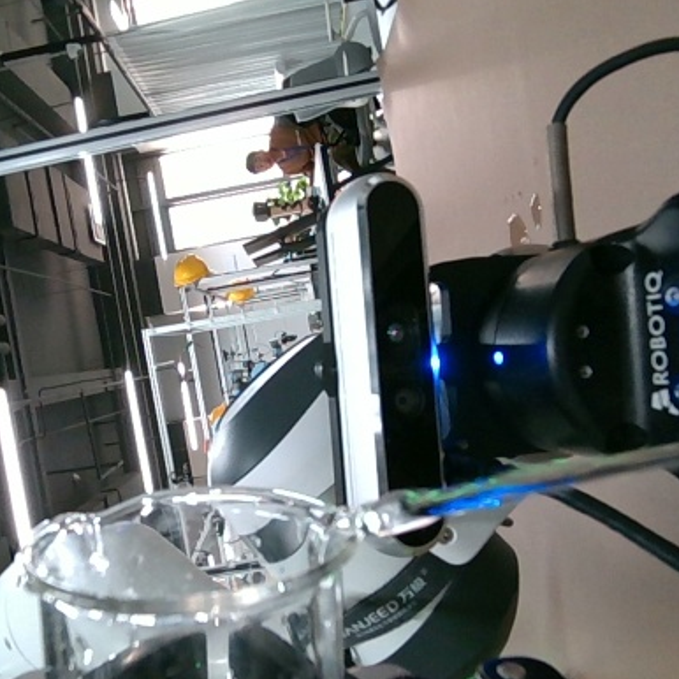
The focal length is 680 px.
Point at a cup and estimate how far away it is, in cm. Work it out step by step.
Pixel: (190, 602)
Opposite edges: (44, 641), (340, 641)
Size in pixels = 340 - 44 = 296 px
Real size ≈ 4.6 cm
Distance from the camera = focal length × real size / size in pixels = 680 × 4.6 / 296 = 10.6 cm
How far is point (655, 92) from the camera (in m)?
0.447
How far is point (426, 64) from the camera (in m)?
1.020
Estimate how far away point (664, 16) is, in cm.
42.2
